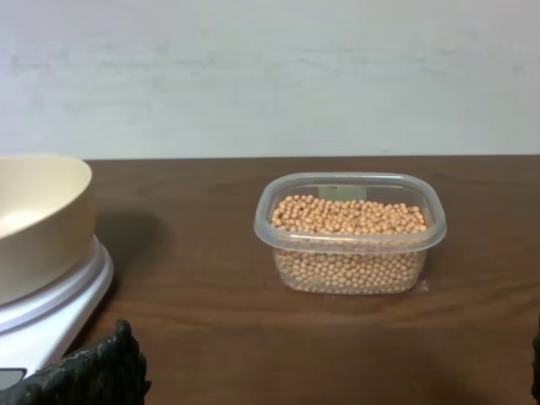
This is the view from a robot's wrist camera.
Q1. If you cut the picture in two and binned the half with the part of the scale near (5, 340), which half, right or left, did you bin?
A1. left

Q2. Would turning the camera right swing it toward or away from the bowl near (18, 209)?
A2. away from

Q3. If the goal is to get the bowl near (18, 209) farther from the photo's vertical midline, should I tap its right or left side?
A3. right

